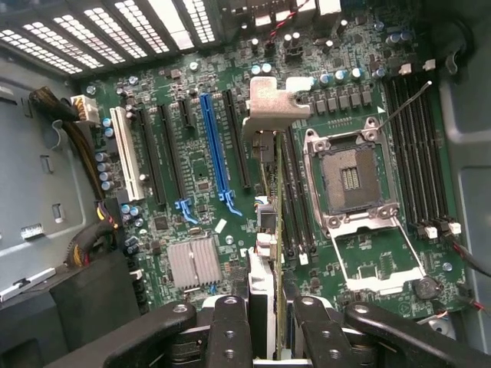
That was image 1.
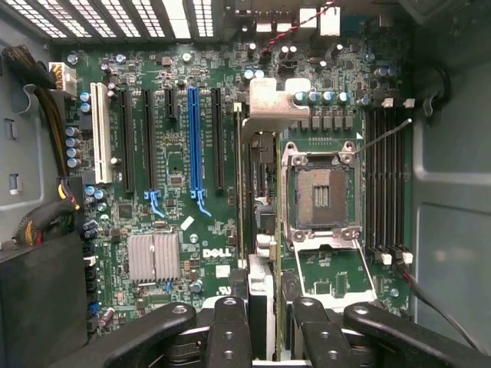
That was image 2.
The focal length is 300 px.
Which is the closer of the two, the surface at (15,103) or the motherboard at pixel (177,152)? The surface at (15,103).
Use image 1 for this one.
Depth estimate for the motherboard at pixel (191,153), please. Roughly 0.283 metres.
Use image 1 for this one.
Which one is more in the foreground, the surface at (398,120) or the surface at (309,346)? The surface at (309,346).
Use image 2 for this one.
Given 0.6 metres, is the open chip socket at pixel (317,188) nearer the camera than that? Yes.
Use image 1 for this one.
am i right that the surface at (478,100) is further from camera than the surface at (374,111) No.
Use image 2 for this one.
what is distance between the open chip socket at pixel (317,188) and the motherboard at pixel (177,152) Roughly 0.134 metres.
